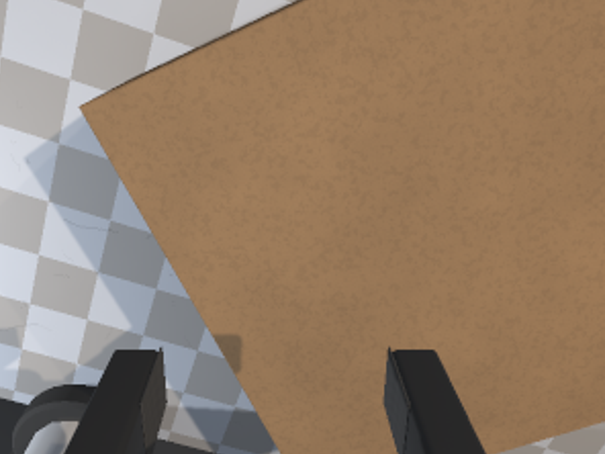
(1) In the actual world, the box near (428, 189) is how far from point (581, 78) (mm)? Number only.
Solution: 72
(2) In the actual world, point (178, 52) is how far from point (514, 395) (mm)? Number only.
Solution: 251
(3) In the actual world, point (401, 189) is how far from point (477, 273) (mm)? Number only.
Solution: 55
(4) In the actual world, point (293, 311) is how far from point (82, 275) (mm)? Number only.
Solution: 163
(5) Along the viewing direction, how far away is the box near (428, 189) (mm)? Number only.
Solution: 224
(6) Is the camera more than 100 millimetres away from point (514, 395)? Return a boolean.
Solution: True
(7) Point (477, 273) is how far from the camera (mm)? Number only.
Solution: 242
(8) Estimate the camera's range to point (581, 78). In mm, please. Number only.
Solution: 207
